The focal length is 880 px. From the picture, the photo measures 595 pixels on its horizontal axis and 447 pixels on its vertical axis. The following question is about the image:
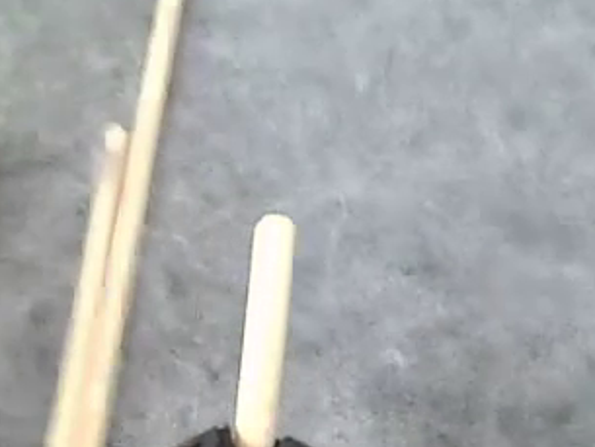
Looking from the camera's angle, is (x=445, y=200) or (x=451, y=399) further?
(x=445, y=200)

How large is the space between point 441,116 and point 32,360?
11.5 cm

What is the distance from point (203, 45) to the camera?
0.823ft

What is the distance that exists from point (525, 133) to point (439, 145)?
0.020 metres

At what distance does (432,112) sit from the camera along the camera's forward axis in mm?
218

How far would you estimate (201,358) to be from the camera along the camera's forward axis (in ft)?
0.659

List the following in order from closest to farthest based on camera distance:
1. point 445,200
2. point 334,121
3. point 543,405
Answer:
point 543,405
point 445,200
point 334,121

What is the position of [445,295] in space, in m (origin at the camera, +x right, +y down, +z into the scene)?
(0.033, 0.016, 0.192)

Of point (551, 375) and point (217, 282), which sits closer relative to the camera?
point (551, 375)

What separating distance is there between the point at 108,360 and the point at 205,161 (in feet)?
0.190

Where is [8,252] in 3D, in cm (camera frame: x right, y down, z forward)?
(-7.5, 0.8, 23.2)

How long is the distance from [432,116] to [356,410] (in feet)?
0.249

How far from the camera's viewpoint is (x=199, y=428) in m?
0.192

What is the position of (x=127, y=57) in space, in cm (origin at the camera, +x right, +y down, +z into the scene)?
(-4.8, -4.6, 25.6)

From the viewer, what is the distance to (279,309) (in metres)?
0.133

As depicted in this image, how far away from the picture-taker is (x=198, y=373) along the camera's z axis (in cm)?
19.9

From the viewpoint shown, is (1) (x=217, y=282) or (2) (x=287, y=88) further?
(2) (x=287, y=88)

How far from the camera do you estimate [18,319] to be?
220 millimetres

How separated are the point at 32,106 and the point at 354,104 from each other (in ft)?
0.310

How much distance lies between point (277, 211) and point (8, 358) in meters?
0.075

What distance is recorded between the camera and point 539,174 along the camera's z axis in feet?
0.659

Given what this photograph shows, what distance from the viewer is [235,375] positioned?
7.72 inches

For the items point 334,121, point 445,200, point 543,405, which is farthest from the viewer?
point 334,121
